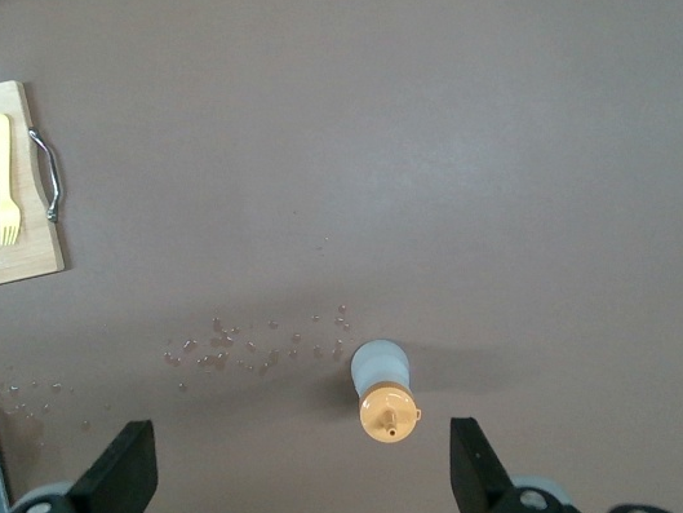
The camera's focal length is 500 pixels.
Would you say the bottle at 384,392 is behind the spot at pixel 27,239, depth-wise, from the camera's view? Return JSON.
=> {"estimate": false}
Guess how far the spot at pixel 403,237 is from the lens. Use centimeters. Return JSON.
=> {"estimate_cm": 61.5}
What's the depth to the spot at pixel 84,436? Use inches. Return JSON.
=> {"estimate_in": 25.2}
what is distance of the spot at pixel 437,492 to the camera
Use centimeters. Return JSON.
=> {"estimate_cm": 63.5}
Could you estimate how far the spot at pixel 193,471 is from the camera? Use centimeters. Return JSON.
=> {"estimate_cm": 63.9}
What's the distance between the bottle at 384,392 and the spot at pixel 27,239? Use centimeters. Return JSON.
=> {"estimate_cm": 47.1}
